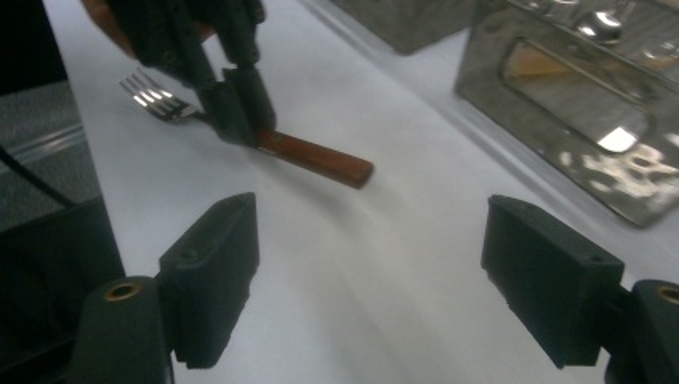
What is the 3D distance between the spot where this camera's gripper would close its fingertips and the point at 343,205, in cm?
9.3

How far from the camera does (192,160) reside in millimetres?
227

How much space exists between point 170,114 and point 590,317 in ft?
0.85

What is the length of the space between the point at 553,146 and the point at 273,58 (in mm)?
217

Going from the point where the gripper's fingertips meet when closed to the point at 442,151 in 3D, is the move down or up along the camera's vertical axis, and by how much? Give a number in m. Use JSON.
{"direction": "up", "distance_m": 0.036}

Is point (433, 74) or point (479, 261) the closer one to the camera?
point (479, 261)

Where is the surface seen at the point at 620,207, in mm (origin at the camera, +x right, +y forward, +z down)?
(156, 191, 8)

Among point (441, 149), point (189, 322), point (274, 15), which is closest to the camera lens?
point (189, 322)

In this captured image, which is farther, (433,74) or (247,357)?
(433,74)

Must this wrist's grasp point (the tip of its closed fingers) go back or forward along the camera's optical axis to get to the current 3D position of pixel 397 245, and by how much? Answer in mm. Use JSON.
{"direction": "forward", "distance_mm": 78}

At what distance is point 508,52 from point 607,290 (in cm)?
17.7

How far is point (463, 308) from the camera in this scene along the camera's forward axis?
170mm

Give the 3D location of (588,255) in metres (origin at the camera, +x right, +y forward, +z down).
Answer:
(0.050, 0.069, 0.012)

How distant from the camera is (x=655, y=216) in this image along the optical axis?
0.18 m

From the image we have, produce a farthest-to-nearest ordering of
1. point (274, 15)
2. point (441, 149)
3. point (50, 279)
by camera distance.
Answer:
point (274, 15) > point (50, 279) > point (441, 149)

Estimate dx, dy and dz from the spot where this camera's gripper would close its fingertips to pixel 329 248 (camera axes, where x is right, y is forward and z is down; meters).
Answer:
(-0.014, 0.077, 0.022)

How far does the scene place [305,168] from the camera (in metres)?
0.20

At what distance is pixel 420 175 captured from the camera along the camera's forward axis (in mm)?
217

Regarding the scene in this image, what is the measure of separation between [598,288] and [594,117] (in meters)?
0.21

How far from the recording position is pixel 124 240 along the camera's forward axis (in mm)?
195

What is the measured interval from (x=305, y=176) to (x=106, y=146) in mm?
140

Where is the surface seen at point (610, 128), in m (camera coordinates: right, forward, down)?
(0.177, 0.223, -0.042)

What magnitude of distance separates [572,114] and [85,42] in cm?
39.5

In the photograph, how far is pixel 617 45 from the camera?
286 millimetres

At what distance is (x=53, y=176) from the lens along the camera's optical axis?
1.06 meters

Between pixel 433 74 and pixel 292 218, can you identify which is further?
pixel 433 74

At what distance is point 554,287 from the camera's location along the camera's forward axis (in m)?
0.07
